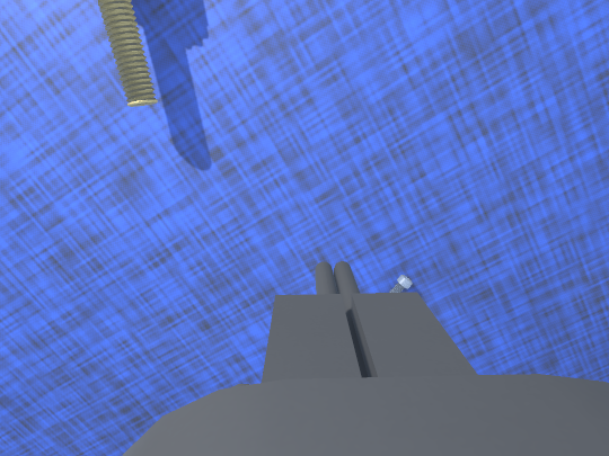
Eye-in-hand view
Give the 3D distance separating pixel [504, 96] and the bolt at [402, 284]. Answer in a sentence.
The bolt at [402, 284] lies at a distance from pixel [504, 96] of about 0.128 m.

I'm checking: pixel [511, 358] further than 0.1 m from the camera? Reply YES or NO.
YES

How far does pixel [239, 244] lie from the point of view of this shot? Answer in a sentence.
The estimated depth of pixel [239, 244] from the camera is 0.239 m.

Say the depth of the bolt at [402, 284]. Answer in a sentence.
Looking through the camera, the bolt at [402, 284] is about 0.240 m away.

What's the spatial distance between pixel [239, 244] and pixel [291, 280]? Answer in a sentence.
The segment joining pixel [239, 244] and pixel [291, 280] has a length of 0.043 m.

